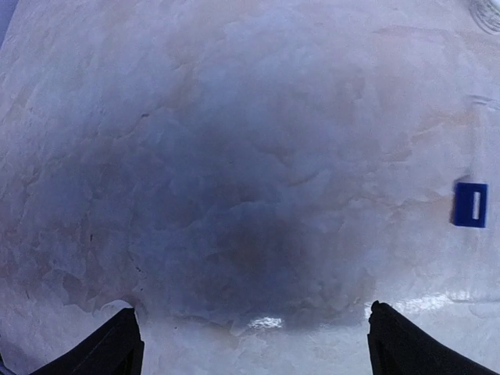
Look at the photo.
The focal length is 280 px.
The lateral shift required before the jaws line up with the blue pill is 12.5 cm to the right.
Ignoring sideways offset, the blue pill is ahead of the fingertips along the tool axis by 4.4 cm.
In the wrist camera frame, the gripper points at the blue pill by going up.
